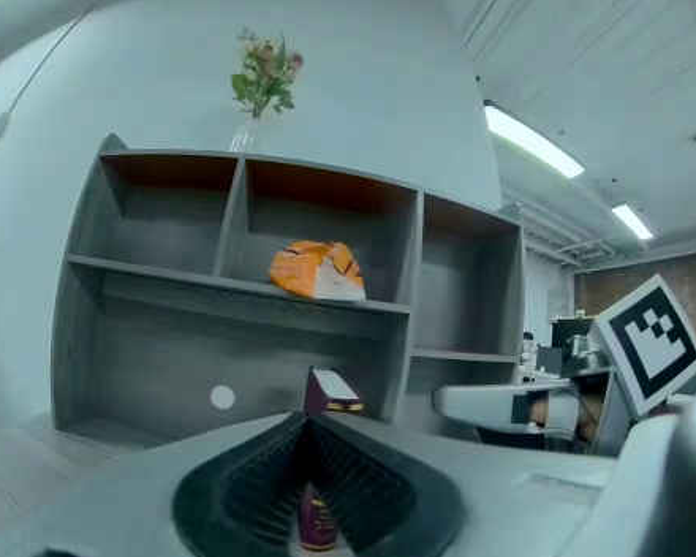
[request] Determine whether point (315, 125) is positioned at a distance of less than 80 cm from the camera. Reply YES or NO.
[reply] YES
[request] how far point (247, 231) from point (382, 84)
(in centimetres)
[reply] 59.5 cm
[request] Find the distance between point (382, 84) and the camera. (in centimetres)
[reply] 61.9 cm
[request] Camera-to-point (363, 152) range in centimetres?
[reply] 56.0 cm
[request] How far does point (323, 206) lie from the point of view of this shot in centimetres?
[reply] 51.5 cm
